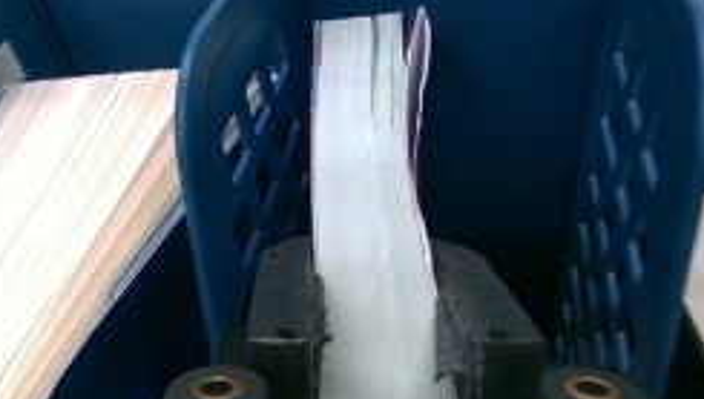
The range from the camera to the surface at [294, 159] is 175 millimetres.
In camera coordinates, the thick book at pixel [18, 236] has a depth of 122 millimetres.
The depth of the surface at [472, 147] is 199 millimetres.
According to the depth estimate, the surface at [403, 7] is 173 millimetres from the camera.
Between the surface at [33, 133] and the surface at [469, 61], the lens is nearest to the surface at [33, 133].
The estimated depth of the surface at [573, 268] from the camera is 199 millimetres.
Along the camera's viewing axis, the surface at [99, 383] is 109 millimetres out.
